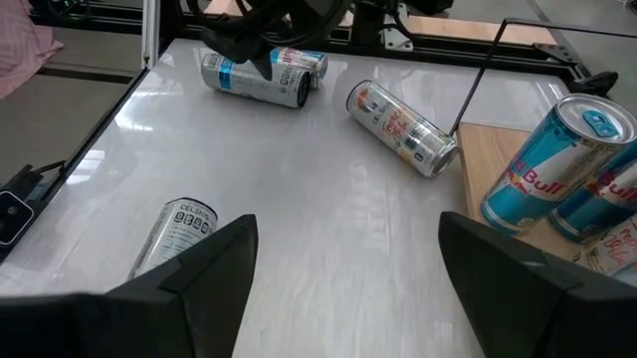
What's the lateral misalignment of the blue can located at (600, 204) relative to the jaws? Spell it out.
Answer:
Twenty-three centimetres to the right
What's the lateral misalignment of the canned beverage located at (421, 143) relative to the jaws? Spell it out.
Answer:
Eleven centimetres to the right
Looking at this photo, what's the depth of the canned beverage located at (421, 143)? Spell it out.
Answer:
Thirty-nine centimetres
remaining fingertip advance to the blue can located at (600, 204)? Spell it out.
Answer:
Fifteen centimetres
